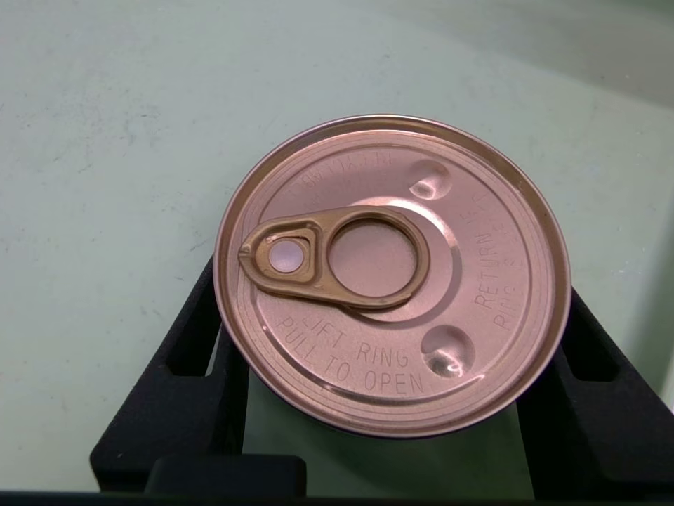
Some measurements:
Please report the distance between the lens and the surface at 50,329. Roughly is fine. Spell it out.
thirteen centimetres
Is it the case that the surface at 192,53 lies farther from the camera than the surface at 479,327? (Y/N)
Y
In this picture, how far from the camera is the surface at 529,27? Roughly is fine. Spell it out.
fifteen centimetres
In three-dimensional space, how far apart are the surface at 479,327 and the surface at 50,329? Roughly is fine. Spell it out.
eleven centimetres
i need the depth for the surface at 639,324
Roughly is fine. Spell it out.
eleven centimetres
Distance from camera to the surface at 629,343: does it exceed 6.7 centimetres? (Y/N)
Y
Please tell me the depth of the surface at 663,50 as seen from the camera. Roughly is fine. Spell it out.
fifteen centimetres
